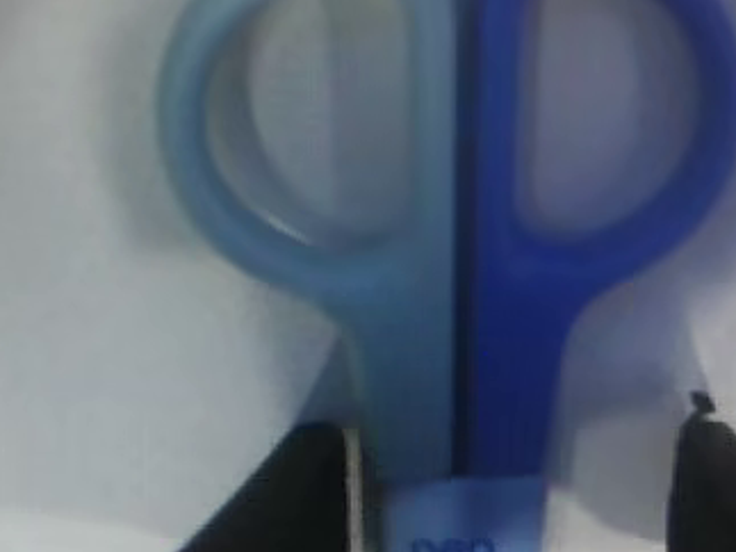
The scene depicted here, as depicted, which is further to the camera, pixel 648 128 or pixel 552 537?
pixel 552 537

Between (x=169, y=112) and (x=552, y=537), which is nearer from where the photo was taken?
(x=169, y=112)

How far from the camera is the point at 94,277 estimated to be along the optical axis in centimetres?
11.3

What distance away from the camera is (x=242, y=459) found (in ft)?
0.399

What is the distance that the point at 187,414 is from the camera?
11.9 centimetres

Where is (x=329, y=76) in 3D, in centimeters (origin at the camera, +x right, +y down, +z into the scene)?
(-0.4, -1.8, 10.3)

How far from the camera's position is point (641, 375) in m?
0.117

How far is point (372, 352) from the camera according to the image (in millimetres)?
109

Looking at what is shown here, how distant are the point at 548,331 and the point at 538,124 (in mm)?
21

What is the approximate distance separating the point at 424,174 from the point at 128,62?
0.029 meters

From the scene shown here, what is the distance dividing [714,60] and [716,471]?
38 mm

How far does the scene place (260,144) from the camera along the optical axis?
0.106m

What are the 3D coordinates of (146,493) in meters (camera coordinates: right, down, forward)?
(-0.023, 0.023, 0.124)

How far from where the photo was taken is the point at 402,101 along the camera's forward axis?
0.103 meters

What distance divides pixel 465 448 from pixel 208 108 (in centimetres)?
4.2

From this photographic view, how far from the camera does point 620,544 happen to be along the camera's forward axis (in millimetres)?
126

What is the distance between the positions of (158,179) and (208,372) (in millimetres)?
21

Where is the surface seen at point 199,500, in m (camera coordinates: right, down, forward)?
(-0.018, 0.024, 0.124)

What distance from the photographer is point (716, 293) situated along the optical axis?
0.369 feet
